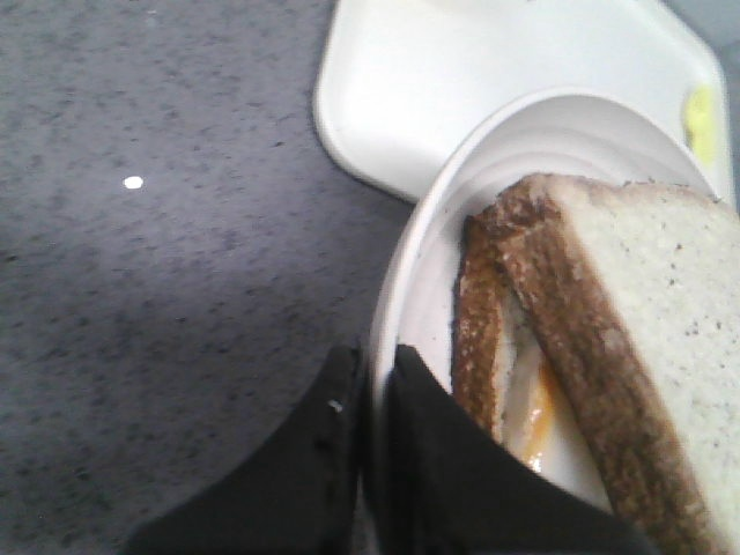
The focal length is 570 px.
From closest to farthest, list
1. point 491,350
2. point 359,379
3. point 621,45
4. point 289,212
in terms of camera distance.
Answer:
1. point 359,379
2. point 491,350
3. point 289,212
4. point 621,45

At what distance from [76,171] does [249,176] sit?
6.5 cm

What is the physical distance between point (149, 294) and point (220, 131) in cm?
7.5

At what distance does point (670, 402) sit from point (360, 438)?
74mm

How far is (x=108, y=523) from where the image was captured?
178mm

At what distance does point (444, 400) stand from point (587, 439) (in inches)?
2.52

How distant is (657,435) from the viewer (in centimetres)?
12.6

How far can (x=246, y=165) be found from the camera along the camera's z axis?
0.240 metres

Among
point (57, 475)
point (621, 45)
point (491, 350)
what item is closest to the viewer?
point (491, 350)

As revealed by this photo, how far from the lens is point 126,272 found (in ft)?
0.664

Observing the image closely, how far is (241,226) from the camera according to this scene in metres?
0.232

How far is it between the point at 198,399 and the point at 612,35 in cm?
40.9

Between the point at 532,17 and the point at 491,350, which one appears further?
the point at 532,17

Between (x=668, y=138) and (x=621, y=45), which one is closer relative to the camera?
(x=668, y=138)

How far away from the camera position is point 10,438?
0.171 m

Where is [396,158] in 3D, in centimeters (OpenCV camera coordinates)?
(1.3, -4.7, 28.8)

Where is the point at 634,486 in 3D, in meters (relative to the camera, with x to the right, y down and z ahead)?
(0.059, 0.052, 0.127)

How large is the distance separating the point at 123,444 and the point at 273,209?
0.346ft

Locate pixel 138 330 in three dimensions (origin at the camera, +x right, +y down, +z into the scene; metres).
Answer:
(-0.081, 0.027, 0.199)

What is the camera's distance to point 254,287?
0.228 m

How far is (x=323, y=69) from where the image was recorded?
26.0cm

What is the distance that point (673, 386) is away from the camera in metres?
0.133
